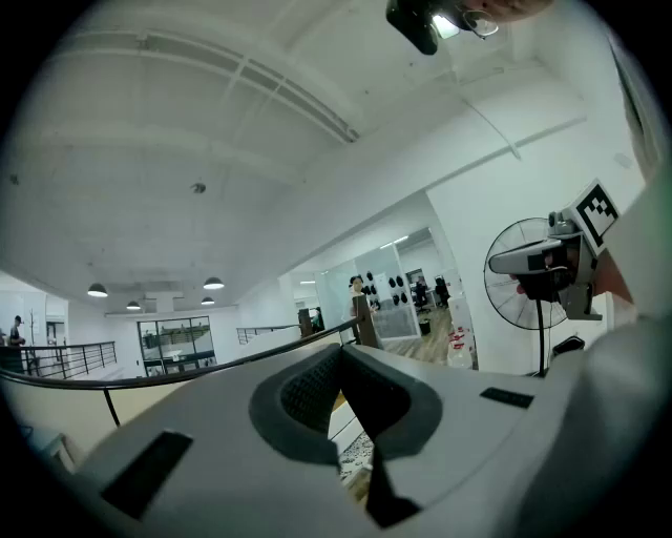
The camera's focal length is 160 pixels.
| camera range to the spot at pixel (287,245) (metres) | 2.924 |
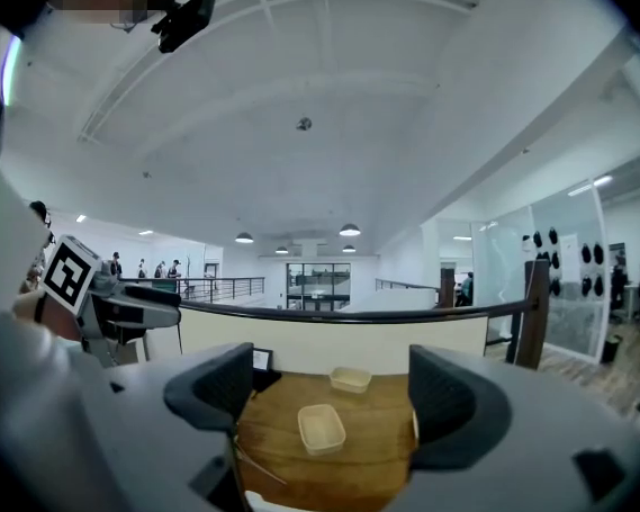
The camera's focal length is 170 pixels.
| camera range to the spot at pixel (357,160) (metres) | 3.039 |
